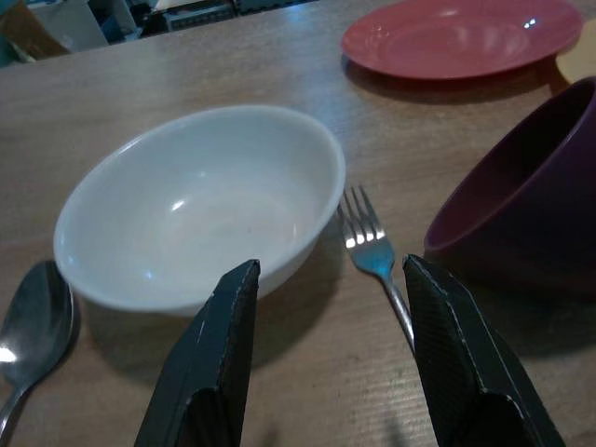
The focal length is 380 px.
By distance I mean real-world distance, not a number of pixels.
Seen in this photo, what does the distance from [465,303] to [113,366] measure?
0.610 ft

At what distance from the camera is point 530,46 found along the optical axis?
1.138 ft

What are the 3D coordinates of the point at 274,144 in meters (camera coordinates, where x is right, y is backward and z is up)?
(-0.019, -0.251, 0.050)

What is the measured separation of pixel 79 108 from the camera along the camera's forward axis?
1.450ft

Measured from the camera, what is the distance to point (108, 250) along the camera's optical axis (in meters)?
0.217

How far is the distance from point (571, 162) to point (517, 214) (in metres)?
0.023

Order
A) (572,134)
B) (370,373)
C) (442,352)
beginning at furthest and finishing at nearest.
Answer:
(370,373), (572,134), (442,352)

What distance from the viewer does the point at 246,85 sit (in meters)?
0.410

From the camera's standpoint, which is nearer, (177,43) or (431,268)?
(431,268)

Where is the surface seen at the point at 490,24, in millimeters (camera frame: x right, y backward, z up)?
(194, -400, 205)

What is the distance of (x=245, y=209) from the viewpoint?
252 millimetres

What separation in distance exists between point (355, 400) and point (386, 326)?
0.039m

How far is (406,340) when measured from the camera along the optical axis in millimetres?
182

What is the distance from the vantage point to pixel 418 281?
3.79 inches

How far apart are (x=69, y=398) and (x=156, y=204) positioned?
119 millimetres

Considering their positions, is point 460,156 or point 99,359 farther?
point 460,156

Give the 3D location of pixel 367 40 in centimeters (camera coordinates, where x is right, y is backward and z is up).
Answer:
(6.9, -41.6, 19.6)

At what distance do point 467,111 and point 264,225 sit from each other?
18.9 cm

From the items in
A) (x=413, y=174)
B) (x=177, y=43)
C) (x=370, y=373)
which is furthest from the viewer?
(x=177, y=43)

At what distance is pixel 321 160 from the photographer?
22.5cm

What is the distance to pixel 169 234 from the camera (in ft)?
0.813
